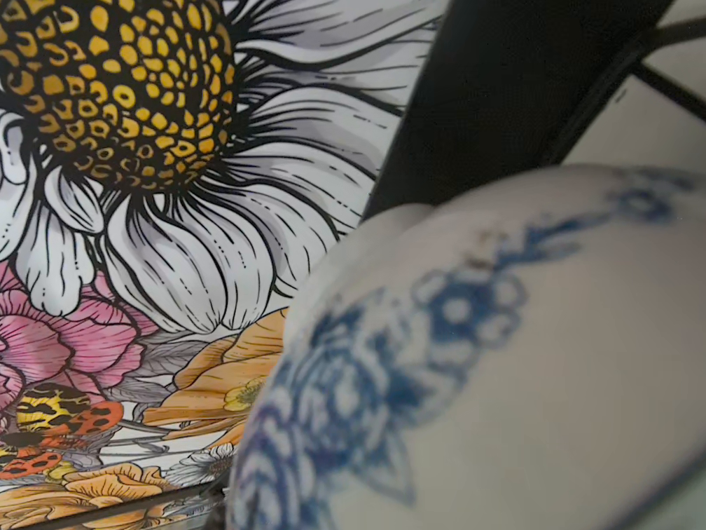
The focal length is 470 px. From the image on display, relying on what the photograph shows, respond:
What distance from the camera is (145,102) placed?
0.162 metres

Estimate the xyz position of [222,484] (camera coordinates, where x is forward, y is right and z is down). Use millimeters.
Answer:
(558, -163, 251)

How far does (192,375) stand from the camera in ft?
1.072

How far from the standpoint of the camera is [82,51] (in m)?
0.140

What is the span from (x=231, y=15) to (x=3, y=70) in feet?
0.246

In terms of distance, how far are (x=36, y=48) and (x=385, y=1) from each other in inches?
4.65

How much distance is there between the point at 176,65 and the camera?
157 millimetres

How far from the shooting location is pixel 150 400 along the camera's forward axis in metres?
0.334

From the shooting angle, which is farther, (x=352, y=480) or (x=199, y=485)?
(x=199, y=485)

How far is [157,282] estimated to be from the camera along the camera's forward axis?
0.779ft

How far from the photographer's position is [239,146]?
19.3 cm

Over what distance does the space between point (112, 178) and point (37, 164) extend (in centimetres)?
2.7

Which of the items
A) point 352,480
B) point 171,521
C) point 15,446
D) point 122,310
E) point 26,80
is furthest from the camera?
point 171,521

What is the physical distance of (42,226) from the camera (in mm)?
184

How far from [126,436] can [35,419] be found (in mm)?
82

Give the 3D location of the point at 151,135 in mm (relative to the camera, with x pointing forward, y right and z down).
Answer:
(173, -79, -47)

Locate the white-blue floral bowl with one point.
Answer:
(501, 399)

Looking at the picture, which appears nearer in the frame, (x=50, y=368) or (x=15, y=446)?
(x=50, y=368)
